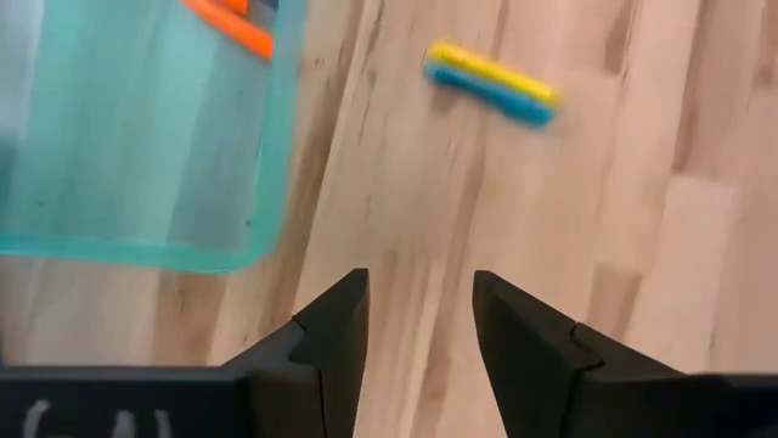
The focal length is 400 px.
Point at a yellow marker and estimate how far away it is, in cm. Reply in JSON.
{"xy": [444, 52], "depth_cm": 25.1}
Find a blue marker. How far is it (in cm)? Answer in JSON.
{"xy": [519, 107], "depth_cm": 25.0}
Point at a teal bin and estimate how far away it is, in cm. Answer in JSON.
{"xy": [147, 110], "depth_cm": 25.0}
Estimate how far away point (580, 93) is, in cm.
25.8
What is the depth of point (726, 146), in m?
0.257
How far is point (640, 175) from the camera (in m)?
0.255
